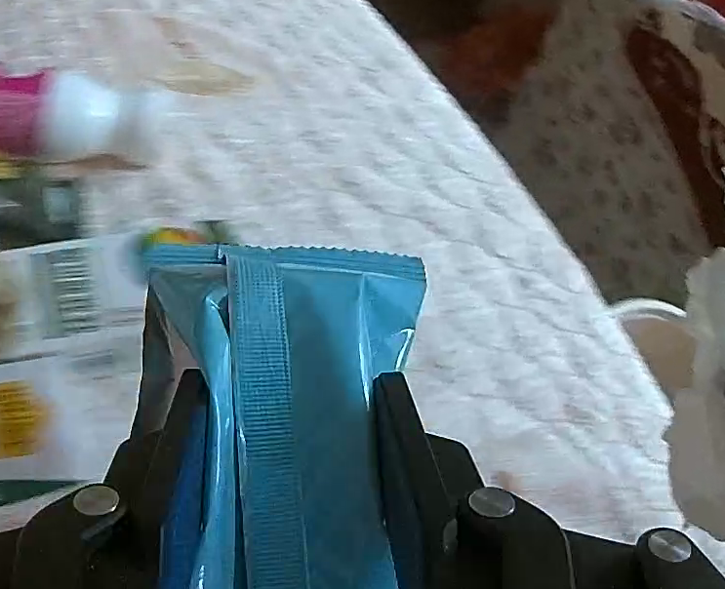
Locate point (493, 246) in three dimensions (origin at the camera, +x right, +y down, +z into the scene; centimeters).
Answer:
(7.8, -2.8, 35.1)

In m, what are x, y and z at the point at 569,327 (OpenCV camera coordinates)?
(0.118, 0.020, 0.330)

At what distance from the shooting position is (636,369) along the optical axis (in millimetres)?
330

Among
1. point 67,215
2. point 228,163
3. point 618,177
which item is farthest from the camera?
point 618,177

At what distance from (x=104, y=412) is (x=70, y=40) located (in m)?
0.297

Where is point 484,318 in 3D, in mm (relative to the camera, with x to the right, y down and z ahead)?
(64, 13, 313)

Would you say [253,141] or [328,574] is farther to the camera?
[253,141]

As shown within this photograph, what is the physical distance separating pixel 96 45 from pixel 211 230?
212 mm

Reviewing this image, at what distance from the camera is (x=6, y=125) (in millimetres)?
238

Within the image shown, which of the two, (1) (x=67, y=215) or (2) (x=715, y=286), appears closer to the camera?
(2) (x=715, y=286)

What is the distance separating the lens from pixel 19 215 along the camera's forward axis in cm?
22.5

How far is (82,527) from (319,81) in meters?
0.380

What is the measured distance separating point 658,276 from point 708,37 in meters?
0.366

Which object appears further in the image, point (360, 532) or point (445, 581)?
point (360, 532)

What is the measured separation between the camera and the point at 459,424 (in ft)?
0.873

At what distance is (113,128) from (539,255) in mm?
255

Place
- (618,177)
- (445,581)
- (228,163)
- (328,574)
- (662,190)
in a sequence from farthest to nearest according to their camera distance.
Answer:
1. (618,177)
2. (662,190)
3. (228,163)
4. (328,574)
5. (445,581)

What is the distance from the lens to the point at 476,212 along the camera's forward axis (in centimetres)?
36.6

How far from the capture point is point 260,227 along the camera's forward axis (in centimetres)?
29.9

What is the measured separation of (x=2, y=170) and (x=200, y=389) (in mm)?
182

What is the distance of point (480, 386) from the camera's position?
284mm

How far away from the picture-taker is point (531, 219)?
1.249 feet

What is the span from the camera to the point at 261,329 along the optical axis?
0.120 metres
